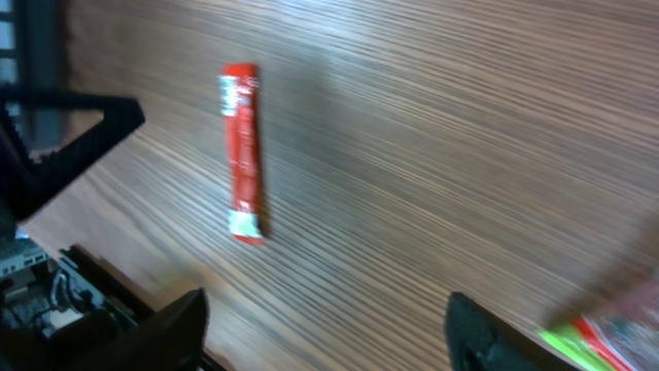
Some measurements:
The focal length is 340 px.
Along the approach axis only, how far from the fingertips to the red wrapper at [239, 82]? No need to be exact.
It's 9 in.
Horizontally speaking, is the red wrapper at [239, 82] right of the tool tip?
no
